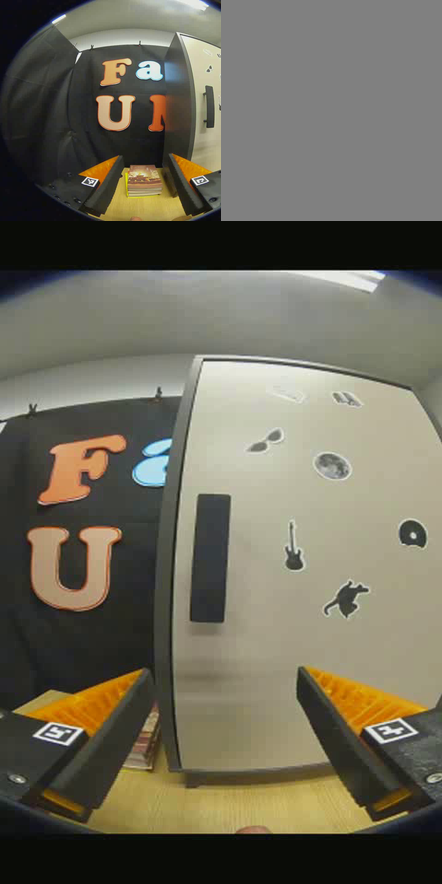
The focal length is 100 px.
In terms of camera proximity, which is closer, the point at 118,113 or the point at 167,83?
the point at 167,83

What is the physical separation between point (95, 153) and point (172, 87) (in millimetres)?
846

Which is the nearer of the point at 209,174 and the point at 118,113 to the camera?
the point at 209,174

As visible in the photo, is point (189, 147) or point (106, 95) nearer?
point (189, 147)

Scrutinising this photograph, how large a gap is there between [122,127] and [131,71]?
52.3 centimetres

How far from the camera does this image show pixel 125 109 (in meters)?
0.734

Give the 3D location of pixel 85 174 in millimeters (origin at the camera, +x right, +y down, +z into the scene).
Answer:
(-38, 82, 90)

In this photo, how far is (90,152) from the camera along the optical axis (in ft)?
2.692

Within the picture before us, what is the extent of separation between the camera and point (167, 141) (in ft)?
1.476

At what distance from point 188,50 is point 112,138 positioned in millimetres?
796

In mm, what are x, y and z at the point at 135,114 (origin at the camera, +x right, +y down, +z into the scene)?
(182, 35, 707)

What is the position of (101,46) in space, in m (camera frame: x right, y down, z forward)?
(-0.177, -0.808, 0.908)

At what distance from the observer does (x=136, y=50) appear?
0.771m

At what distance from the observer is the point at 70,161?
0.734m

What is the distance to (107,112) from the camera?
2.553 ft

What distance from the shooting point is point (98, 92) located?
0.823 m

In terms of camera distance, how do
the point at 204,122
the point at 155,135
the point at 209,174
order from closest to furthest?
the point at 209,174 → the point at 204,122 → the point at 155,135

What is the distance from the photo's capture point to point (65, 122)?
32.22 inches

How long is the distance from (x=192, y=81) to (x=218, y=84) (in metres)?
0.131

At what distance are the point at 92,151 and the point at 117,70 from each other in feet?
2.739

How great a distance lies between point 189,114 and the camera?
0.231 metres

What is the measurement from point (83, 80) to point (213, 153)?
3.470ft

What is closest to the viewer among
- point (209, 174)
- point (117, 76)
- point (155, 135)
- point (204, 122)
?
point (209, 174)
